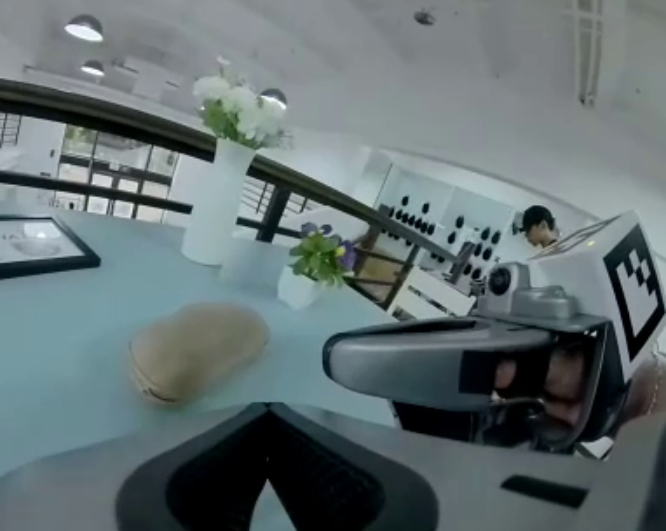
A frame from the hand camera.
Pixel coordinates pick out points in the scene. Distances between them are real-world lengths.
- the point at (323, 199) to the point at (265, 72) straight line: 4.5 m
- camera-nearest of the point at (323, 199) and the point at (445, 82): The point at (323, 199)
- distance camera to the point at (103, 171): 3.6 m
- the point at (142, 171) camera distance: 4.0 m
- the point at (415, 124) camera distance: 3.5 m
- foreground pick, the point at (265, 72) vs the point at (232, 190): The point at (232, 190)
